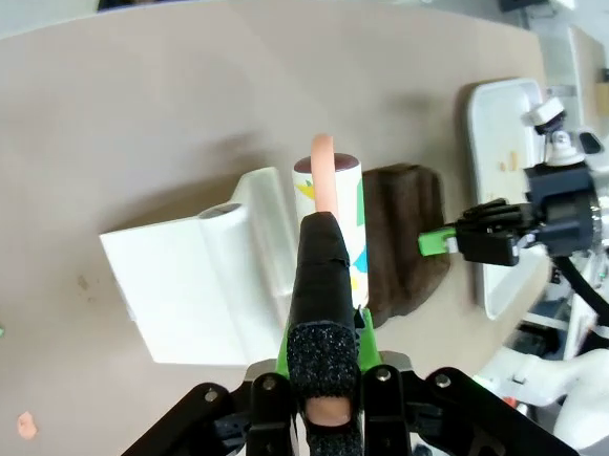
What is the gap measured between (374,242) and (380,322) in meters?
0.089

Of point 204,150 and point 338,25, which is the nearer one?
point 204,150

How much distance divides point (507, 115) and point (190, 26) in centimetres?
54.1

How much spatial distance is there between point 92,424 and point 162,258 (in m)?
0.150

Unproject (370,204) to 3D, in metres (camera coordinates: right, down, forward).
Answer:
(0.063, -0.022, 0.358)

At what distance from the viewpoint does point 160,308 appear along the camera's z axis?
0.232m

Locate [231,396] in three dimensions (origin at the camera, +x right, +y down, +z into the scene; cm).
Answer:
(-2.1, 4.9, 10.0)

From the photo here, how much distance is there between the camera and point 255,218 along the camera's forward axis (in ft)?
0.691

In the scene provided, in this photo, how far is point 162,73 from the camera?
0.235 m

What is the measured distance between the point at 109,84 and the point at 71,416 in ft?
0.778

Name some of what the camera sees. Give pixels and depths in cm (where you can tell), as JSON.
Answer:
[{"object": "roller", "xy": [351, 208]}, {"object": "stand", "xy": [201, 297], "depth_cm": 21.6}]

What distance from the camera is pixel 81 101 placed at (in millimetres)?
205

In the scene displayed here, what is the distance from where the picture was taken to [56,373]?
21.0 centimetres

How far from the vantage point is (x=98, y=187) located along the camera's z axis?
0.220 metres

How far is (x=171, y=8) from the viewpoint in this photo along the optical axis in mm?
229

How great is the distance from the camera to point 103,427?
9.19 inches

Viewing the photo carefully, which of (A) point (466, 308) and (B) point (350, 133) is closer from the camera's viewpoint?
(B) point (350, 133)

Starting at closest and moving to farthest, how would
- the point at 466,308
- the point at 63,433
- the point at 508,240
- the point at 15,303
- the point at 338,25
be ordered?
1. the point at 15,303
2. the point at 63,433
3. the point at 508,240
4. the point at 338,25
5. the point at 466,308
